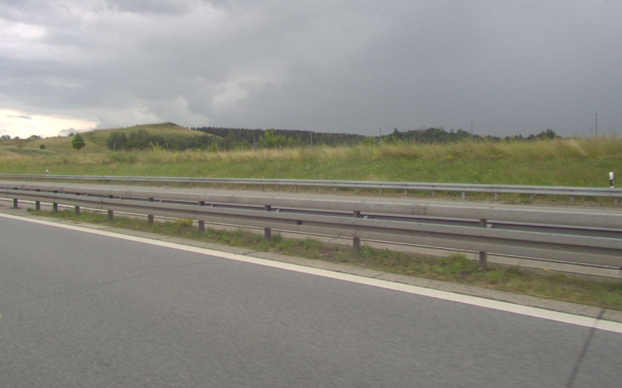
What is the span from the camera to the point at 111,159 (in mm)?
44325

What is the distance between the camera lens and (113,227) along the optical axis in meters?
11.1

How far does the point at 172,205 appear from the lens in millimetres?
10241

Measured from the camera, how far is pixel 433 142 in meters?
25.1

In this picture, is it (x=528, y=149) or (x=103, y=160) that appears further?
(x=103, y=160)

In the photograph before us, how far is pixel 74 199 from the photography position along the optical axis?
42.8 ft

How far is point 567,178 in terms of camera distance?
65.2 ft

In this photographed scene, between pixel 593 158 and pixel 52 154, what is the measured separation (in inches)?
2221

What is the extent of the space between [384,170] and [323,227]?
18037 millimetres

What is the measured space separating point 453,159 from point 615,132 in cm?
677

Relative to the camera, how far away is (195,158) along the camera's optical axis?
36961 millimetres

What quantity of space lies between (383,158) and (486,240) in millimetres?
20201

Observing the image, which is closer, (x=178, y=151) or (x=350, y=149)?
(x=350, y=149)

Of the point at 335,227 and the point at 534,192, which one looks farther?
the point at 534,192

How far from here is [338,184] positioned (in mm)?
24179

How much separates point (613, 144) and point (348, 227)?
18.0 meters

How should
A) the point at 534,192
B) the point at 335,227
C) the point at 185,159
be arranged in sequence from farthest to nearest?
the point at 185,159
the point at 534,192
the point at 335,227

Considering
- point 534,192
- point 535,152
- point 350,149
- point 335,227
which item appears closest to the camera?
point 335,227

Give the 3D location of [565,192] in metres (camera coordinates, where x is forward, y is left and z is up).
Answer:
(18.13, -9.52, 0.11)

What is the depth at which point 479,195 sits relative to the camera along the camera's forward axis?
20754mm

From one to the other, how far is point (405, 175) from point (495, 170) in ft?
14.1

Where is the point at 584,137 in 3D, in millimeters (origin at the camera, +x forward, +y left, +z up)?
(21543, -12223, 2480)

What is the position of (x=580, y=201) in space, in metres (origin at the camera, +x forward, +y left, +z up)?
(18.28, -10.13, -0.23)
